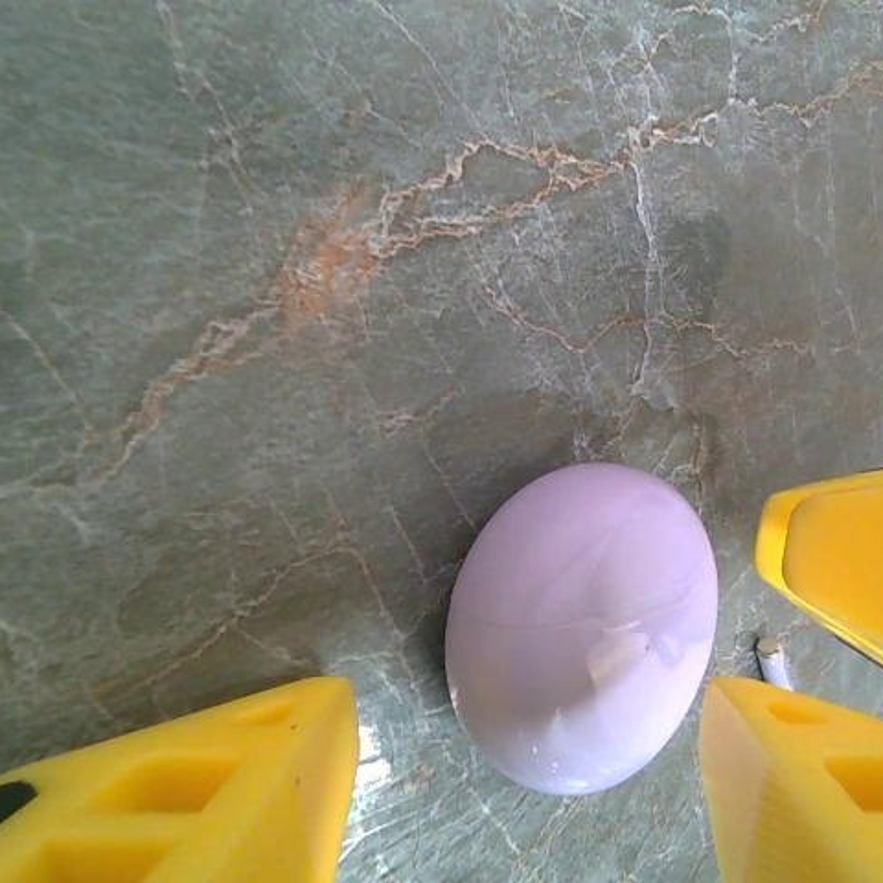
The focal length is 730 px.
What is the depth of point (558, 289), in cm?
11.5
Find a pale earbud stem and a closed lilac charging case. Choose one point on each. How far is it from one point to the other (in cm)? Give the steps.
Pale earbud stem: at (775, 663), depth: about 16.7 cm
Closed lilac charging case: at (580, 626), depth: about 9.8 cm
Offset across the image: about 5.7 cm
Depth offset = 16.7 - 9.8 = 6.9 cm
Distance = sqrt(offset across the image^2 + depth offset^2) = sqrt(5.7^2 + 6.9^2) = 8.9 cm
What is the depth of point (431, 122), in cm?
9.6
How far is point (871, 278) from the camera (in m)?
0.189
